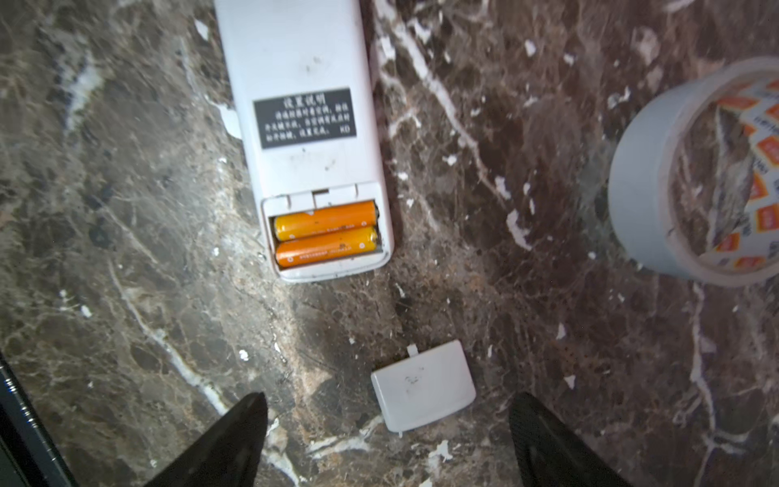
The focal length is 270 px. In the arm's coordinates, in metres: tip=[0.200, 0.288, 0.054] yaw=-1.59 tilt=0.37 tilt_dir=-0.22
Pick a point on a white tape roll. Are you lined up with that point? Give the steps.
White tape roll: pixel (655, 244)
Going straight down, the gripper lands at: (376, 348)
Offset right in the image ≈ 0.128 m
Offset up in the image ≈ 0.051 m
Image right, in the arm's axes = (cos(yaw), sin(yaw)) = (cos(-1.59), sin(-1.59)) = (-0.019, -1.000)
Image up, in the arm's axes = (-sin(yaw), cos(yaw)) = (1.000, -0.019)
Move = offset right * image right + offset up * image up = 0.128 * (-0.019, -1.000) + 0.051 * (1.000, -0.019) = (0.049, -0.129) m
New position = tip + move = (0.200, 0.288) + (0.049, -0.129) = (0.249, 0.159) m
Length of the move = sqrt(0.049^2 + (-0.129)^2) = 0.138 m
Lined up (within 0.02 m)? 0.138 >= 0.02, so no
